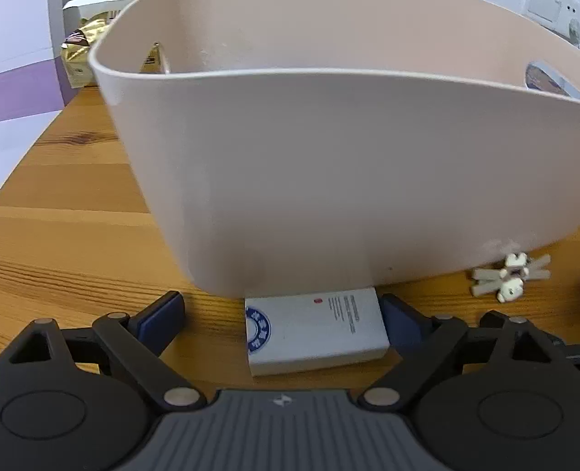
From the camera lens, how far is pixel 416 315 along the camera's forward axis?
0.12 meters

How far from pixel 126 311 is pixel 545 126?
19.6 cm

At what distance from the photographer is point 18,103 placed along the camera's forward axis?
42.1 cm

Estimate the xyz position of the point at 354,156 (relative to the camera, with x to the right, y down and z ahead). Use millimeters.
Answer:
(17, -20, 86)

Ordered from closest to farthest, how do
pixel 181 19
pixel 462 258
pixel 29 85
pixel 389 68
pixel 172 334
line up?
pixel 172 334 → pixel 462 258 → pixel 181 19 → pixel 389 68 → pixel 29 85

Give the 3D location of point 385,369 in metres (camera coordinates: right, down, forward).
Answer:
(0.043, 0.060, 0.139)

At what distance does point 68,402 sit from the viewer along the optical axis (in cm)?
5.1

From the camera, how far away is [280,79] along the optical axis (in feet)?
0.21

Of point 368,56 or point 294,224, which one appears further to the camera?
point 368,56

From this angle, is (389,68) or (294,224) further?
(389,68)

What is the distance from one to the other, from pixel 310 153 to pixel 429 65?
256 millimetres

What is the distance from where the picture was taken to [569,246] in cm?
19.2

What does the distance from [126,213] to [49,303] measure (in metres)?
0.08

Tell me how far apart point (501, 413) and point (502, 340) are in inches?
1.35

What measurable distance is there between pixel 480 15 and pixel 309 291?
0.940ft

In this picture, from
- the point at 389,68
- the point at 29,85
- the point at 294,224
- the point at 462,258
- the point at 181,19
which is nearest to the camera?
the point at 294,224

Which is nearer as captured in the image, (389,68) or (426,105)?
(426,105)

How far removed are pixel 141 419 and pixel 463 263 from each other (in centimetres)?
15.4

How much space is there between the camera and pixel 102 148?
242mm

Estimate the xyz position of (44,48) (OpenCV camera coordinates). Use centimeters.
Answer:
(-38.6, -28.7, 36.8)

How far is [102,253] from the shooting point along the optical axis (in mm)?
178

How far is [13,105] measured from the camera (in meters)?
0.42

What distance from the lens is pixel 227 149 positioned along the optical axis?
0.08m
